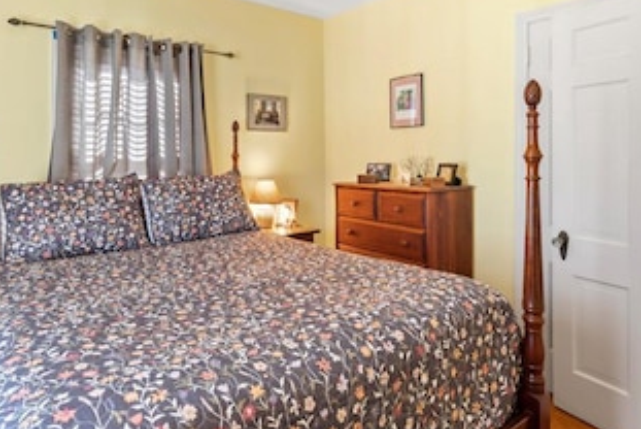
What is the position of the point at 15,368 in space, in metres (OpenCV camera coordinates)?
(-0.72, 0.35, 1.15)

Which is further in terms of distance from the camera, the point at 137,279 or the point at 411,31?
the point at 411,31

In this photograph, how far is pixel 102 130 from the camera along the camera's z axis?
9.50 ft

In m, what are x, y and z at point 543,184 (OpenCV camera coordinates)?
(1.20, -0.18, 2.62)

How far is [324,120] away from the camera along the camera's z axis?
13.9 feet

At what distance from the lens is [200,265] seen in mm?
2151

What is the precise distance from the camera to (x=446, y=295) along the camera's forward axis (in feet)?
5.45

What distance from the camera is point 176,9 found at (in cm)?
319

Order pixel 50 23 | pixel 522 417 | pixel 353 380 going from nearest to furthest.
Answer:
1. pixel 353 380
2. pixel 522 417
3. pixel 50 23

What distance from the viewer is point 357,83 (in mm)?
3923

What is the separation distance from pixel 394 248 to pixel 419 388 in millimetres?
1738

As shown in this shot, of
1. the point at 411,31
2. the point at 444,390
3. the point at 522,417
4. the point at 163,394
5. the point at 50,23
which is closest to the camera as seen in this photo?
the point at 163,394

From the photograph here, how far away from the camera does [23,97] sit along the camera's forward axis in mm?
2693

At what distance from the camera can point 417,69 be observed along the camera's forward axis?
341 cm

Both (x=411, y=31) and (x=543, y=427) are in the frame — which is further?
(x=411, y=31)

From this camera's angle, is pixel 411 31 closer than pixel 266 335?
No

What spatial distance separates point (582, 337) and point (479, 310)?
119 cm

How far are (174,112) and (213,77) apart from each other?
19.8 inches

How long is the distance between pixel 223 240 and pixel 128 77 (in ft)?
4.13

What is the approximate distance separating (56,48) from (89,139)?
1.87 feet

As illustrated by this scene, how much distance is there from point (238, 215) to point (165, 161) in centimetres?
66

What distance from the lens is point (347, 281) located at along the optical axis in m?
1.85

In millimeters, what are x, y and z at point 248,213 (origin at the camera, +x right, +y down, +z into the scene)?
(-465, -28, 3016)
